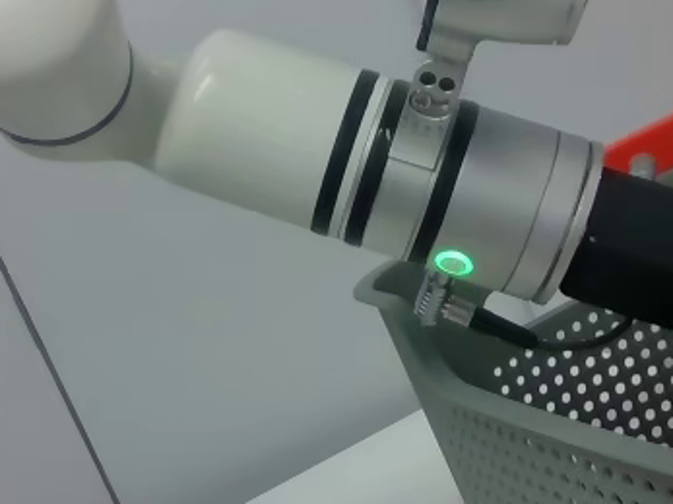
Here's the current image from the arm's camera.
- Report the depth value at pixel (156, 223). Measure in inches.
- 34.4 in or so.
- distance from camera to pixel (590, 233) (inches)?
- It's 16.6 in away.
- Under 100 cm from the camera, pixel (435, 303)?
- Yes.
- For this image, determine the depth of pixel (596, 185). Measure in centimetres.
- 42.3 cm, roughly.
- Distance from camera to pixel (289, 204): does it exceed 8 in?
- Yes.
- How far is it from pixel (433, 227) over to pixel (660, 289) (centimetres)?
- It comes to 8.2 cm.
